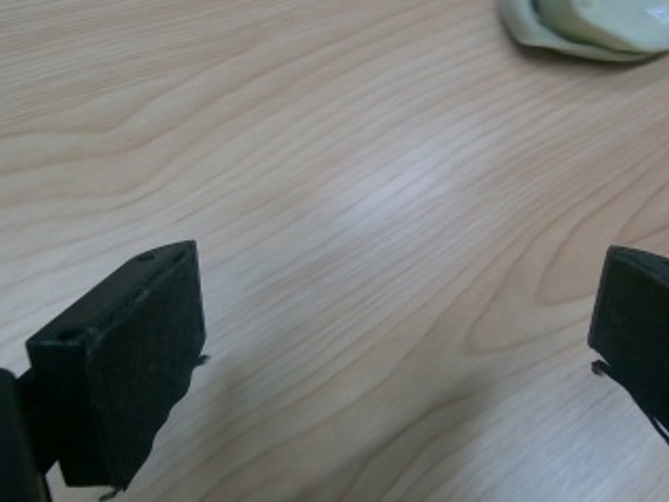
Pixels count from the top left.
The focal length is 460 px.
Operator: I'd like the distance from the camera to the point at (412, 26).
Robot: 18.6 cm, roughly.
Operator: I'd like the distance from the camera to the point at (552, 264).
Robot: 13.7 cm, roughly.
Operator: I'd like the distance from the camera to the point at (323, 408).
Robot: 11.2 cm, roughly.
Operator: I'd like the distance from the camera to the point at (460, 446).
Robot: 11.0 cm, roughly.
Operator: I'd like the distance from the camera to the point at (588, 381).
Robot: 12.0 cm, roughly.
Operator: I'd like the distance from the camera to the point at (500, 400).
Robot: 11.6 cm, roughly.
